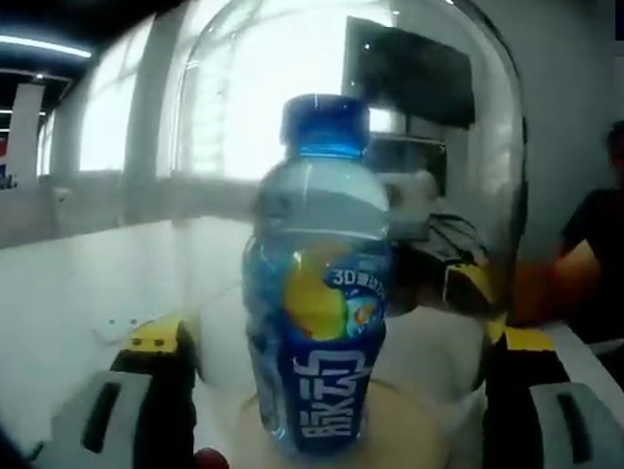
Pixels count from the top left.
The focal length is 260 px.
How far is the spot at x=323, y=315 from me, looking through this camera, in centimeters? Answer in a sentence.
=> The camera is 9.4 cm from the spot at x=323, y=315.
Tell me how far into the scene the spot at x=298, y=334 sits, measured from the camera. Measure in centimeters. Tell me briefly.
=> Close to 9.6 cm.
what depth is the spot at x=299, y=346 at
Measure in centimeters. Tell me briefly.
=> Approximately 9.7 cm.
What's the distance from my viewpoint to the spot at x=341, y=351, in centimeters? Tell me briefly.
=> Around 9.6 cm.
